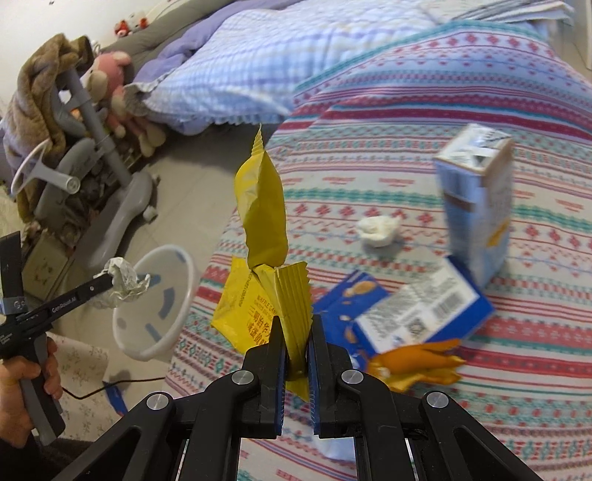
At what distance from the camera does the striped patterned cover located at column 407, row 185 appear? Tell me briefly.
Around 26.0 cm.
What depth does the camera see the orange wrapper located at column 418, row 365 at? Answer in a sentence.
The depth is 13.4 cm.
What's the z-distance of the yellow snack wrapper located at column 265, row 237 from the camera? Tell me briefly.
Roughly 10.7 cm from the viewpoint.
Determine the additional camera distance of the white tissue wad located at column 377, row 229 over the flattened blue box located at column 407, row 315. Tell me briefly.
7.4 cm.
What's the camera depth reading for point column 347, row 410? Tell me briefly.
Maybe 6.3 cm.
is point column 495, row 340 nearer to camera compared to the blue carton located at column 477, row 207
no
